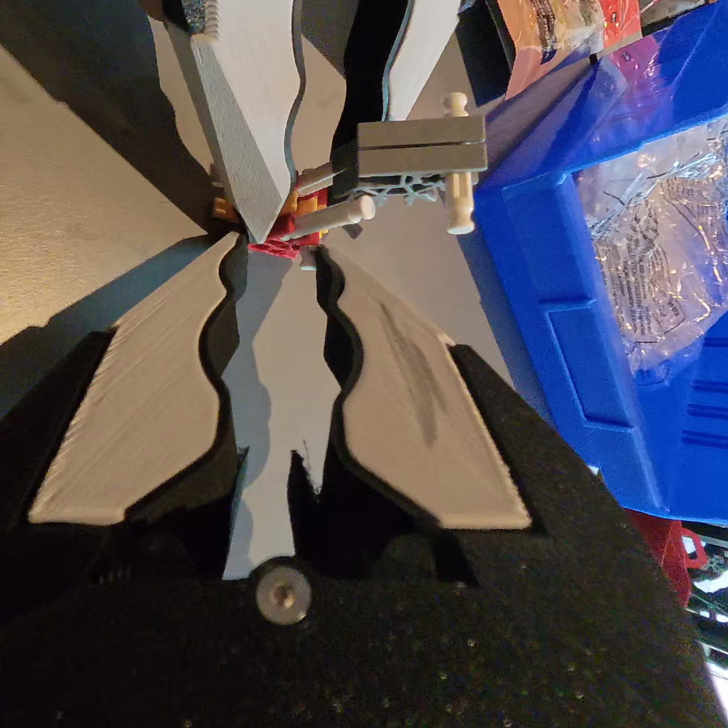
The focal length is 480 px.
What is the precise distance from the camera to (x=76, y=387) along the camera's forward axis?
3.00 inches

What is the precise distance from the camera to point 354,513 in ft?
0.258

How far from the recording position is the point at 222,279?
0.353ft

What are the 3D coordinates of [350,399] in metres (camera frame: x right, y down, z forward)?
(-0.004, 0.005, 0.084)

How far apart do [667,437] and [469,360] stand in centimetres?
28.8

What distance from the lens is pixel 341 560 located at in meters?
0.178

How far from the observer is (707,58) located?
0.234m

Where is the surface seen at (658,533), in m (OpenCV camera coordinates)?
(0.214, 0.121, 0.430)

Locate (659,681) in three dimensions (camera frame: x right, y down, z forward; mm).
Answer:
(29, 31, 60)

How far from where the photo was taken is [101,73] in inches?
4.25

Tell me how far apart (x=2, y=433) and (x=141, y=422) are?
21mm

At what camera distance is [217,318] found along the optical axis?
9.6cm

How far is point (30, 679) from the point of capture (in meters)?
0.045

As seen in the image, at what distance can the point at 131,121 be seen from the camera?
0.116m

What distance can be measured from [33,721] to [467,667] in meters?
0.040
